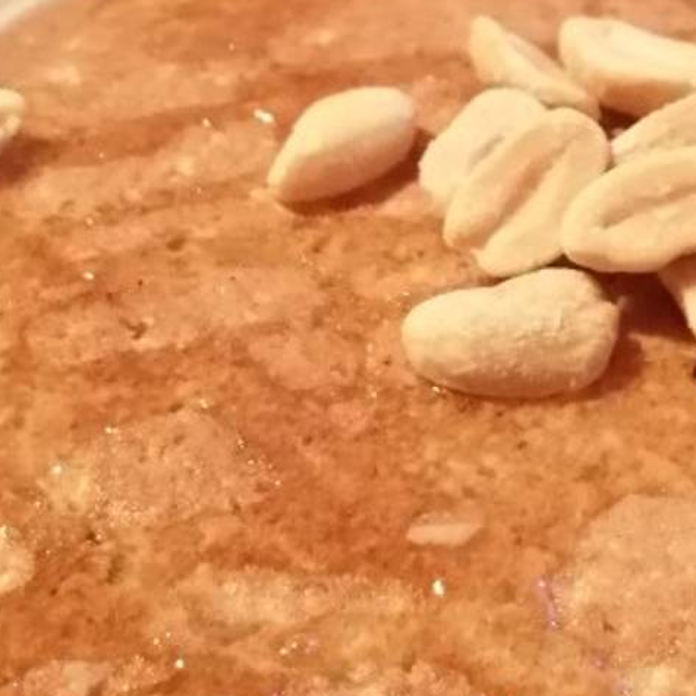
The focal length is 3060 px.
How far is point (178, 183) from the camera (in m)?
0.28
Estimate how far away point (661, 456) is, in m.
0.26
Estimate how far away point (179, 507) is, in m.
0.26
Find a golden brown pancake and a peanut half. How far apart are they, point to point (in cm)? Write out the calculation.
Golden brown pancake: pixel (660, 545), depth ≈ 25.5 cm
Peanut half: pixel (516, 336), depth ≈ 26.2 cm
Gap in the image plane ≈ 2.1 cm
Depth gap = 26.2 − 25.5 = 0.7 cm
Total distance = √(gap in the image plane² + depth gap²) = √(2.1² + 0.7²) = 2.2 cm
